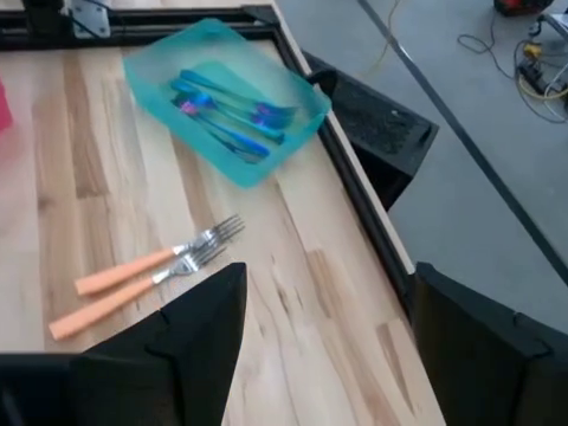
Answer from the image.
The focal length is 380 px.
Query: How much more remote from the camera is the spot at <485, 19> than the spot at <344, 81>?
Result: The gap is 1.81m.
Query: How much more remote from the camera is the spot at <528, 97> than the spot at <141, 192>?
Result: The gap is 1.99m.
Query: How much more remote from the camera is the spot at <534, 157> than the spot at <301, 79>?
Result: The gap is 1.57m.
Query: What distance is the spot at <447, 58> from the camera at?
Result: 2.57m, roughly.
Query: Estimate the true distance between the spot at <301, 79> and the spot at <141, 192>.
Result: The distance is about 0.29m.
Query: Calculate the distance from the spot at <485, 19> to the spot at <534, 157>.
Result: Estimated: 1.46m.
